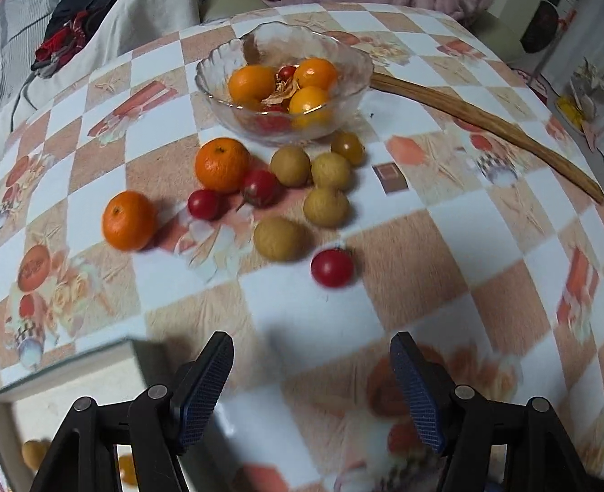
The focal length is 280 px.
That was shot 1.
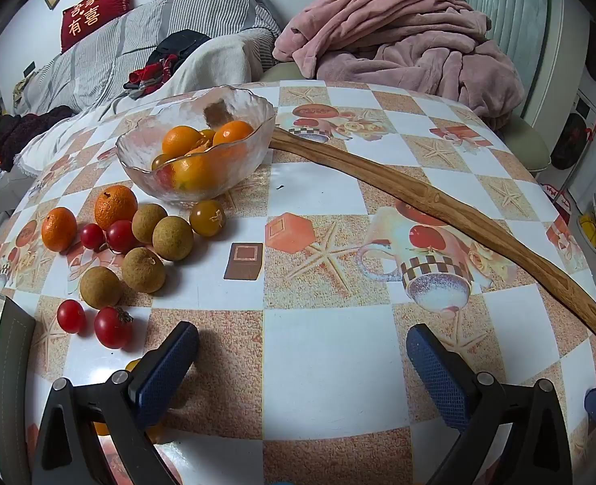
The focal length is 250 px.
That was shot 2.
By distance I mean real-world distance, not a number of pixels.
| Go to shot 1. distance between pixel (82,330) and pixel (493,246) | 30.0 centimeters |
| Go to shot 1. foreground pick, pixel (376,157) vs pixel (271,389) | pixel (271,389) |
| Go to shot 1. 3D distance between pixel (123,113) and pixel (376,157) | 24.6 centimeters |
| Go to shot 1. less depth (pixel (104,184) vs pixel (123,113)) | pixel (104,184) |
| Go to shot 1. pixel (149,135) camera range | 20.3 centimeters |
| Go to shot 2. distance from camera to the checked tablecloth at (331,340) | 11.0 centimeters |
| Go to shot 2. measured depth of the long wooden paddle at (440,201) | 15.9 centimeters |
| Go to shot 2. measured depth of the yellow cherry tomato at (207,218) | 13.8 centimeters |
